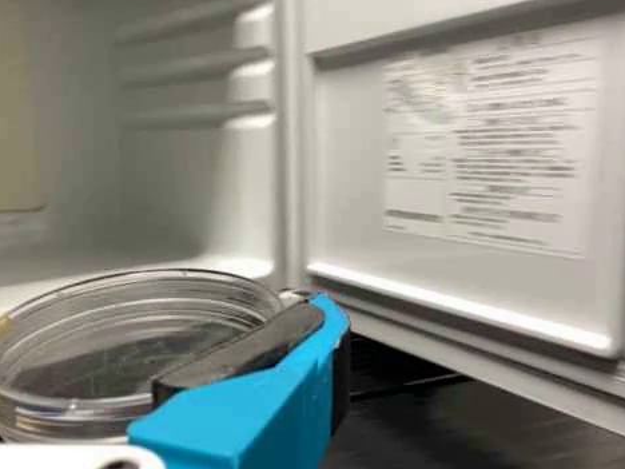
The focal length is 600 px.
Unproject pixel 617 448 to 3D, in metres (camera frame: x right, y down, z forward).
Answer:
(0.189, 0.132, 0.370)

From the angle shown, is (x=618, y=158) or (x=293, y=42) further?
(x=293, y=42)

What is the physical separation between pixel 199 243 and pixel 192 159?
0.085 m

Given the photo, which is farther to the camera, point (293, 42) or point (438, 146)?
point (293, 42)

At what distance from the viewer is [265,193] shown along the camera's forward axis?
0.527 metres

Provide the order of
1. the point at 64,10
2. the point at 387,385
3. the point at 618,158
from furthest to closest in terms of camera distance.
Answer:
the point at 64,10 > the point at 387,385 > the point at 618,158

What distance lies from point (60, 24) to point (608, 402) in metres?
0.620

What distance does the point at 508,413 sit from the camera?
41.7 cm

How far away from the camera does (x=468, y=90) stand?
35.2 centimetres

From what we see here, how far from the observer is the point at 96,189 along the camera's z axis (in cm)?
69.8

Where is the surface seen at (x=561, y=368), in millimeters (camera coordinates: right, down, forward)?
(133, 72, 321)

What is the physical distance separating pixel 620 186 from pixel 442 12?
0.147m

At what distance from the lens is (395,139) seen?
40.9 centimetres

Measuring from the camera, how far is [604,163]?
0.291m

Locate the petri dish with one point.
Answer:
(124,350)

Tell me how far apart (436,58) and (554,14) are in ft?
0.264

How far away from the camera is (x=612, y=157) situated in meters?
0.288

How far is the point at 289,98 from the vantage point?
19.25 inches
